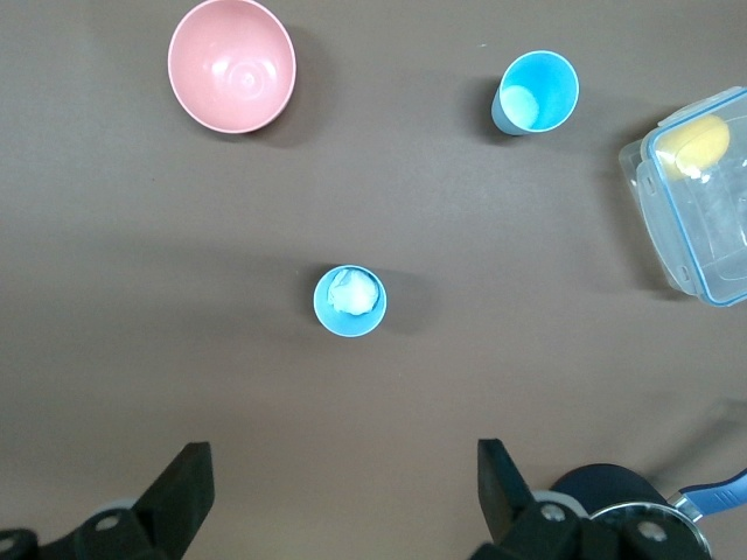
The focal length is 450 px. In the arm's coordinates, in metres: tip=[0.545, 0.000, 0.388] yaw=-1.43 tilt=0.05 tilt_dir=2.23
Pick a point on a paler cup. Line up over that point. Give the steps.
Paler cup: pixel (349, 300)
Where the gripper would land: (378, 289)
Error right in the image ~ -0.034 m
Error up in the image ~ -0.013 m
Image right, in the arm's axes = (cos(yaw), sin(yaw)) = (cos(-1.43), sin(-1.43)) = (0.140, -0.990)
Image up, in the arm's axes = (-sin(yaw), cos(yaw)) = (0.990, 0.140)
Move = error right * image right + error up * image up = -0.034 * (0.140, -0.990) + (-0.013) * (0.990, 0.140) = (-0.018, 0.032) m
New position = tip + move = (0.545, 0.000) + (-0.018, 0.032) = (0.527, 0.032) m
Length of the move = sqrt((-0.018)**2 + 0.032**2) = 0.037 m
Lined up already (within 0.02 m)? 0.037 >= 0.02, so no
